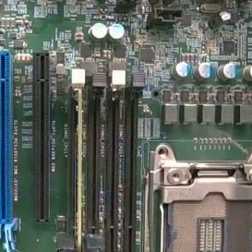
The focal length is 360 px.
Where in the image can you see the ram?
(79, 175)

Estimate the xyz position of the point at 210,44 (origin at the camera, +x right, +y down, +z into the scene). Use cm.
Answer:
(4.6, -4.5, 21.3)

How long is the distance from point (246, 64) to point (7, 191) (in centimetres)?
14.9

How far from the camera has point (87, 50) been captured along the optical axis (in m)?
0.198

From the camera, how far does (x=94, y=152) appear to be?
0.652 feet

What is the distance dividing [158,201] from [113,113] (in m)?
0.055

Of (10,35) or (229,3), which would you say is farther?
(229,3)

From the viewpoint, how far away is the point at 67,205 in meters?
0.198

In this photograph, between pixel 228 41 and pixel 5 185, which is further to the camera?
pixel 228 41

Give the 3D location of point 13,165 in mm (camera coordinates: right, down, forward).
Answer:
(-61, 22, 191)

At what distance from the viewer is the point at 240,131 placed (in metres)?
0.219

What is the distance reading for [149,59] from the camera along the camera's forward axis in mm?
205

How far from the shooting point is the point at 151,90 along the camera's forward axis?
8.14 inches

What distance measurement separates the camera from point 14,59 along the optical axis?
190 millimetres

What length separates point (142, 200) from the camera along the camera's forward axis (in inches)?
8.11

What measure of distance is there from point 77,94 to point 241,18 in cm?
10.2

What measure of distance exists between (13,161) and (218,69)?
123 mm
